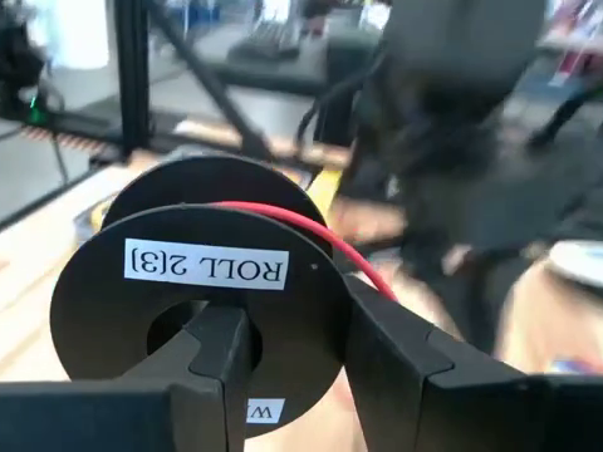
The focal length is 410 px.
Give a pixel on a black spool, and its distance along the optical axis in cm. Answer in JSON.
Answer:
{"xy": [206, 283], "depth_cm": 8.9}

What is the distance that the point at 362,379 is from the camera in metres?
0.087

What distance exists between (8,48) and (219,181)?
2.283 feet

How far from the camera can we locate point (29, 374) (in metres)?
0.273

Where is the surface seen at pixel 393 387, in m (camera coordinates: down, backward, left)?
(0.028, -0.073, -0.016)

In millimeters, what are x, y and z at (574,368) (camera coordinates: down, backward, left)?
(124, -377, -236)

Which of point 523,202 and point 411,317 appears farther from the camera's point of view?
point 523,202

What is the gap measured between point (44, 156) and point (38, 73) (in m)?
1.980

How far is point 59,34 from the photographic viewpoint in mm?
3400

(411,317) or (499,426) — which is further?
(411,317)

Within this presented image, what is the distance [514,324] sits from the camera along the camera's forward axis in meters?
0.417

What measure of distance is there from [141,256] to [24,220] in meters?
0.438

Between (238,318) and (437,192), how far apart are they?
0.146 metres

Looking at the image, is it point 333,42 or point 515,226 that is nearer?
point 515,226

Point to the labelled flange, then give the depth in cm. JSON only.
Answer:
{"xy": [275, 313], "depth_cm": 9.3}

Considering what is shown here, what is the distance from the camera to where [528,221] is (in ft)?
0.601

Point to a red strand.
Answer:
[351,252]

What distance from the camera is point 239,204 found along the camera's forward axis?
106 mm

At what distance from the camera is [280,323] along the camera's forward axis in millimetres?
94

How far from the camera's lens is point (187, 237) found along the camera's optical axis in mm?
84
